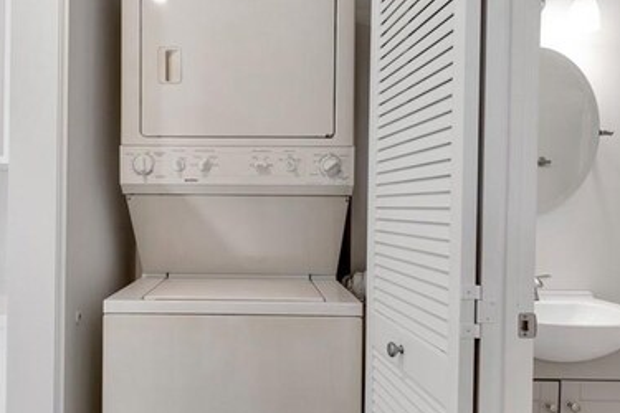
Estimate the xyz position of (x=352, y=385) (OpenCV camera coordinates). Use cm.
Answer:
(12, 53, 169)

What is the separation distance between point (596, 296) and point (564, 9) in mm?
1205

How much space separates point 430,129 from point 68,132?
101 centimetres

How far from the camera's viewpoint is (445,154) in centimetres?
113

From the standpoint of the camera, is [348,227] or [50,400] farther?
[348,227]

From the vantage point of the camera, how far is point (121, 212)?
2232 millimetres

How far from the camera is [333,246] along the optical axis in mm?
2193

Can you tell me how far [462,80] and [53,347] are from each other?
48.8 inches

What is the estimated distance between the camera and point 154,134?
76.0 inches

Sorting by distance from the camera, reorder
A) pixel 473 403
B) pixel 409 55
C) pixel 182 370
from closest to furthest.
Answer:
pixel 473 403, pixel 409 55, pixel 182 370

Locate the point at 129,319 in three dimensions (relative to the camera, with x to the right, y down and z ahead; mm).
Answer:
(-534, 335, 1632)

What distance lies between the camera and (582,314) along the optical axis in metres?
2.36

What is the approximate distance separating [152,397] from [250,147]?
0.87 metres

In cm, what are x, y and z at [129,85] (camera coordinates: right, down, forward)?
(-63, -42, 192)

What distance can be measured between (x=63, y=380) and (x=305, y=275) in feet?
3.25

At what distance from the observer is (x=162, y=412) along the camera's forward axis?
163 cm

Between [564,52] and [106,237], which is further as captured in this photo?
[564,52]

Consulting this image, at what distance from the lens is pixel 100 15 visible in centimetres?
193

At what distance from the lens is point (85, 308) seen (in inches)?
68.5

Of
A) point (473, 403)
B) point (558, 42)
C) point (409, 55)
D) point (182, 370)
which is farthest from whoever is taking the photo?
point (558, 42)

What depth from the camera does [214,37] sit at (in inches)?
76.5

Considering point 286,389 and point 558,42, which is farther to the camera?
point 558,42

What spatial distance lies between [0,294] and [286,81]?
1263mm
